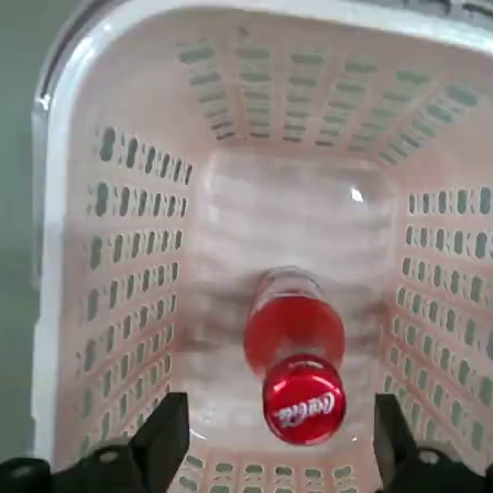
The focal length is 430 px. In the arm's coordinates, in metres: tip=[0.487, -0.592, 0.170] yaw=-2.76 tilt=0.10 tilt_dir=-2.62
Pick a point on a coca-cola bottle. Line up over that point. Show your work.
Coca-cola bottle: pixel (300, 398)
Spot straight below the gripper: (283, 408)
Gap right in the image ~ 0.006 m
Gap up in the image ~ 0.009 m
Image right, in the arm's axes = (cos(yaw), sin(yaw)) = (cos(-2.76), sin(-2.76)) = (-0.928, -0.372)
Image up, in the arm's axes = (-sin(yaw), cos(yaw)) = (0.372, -0.928)
Move = gap right * image right + gap up * image up = 0.006 * (-0.928, -0.372) + 0.009 * (0.372, -0.928) = (-0.002, -0.011) m
New position = tip + move = (0.487, -0.592) + (-0.002, -0.011) = (0.485, -0.603) m
Distance to move = sqrt((-0.002)**2 + (-0.011)**2) = 0.011 m
Already lined up (within 0.02 m)? 0.011 < 0.02, so yes
